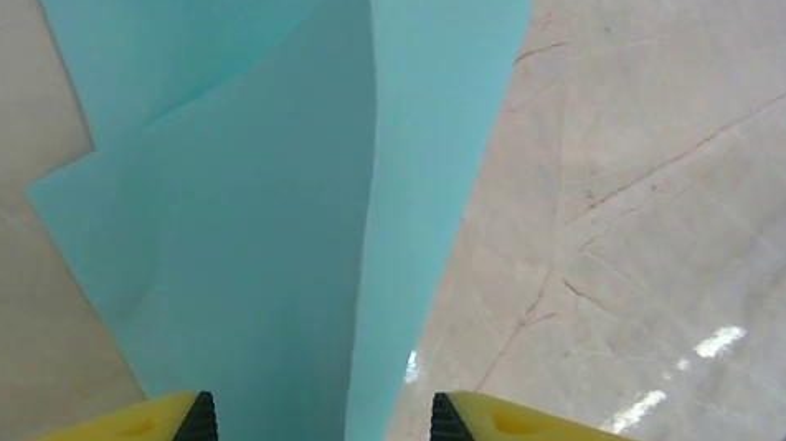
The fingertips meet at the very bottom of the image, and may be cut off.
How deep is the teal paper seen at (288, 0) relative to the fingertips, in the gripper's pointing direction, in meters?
around 0.045 meters

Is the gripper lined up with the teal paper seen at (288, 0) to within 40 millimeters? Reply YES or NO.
NO

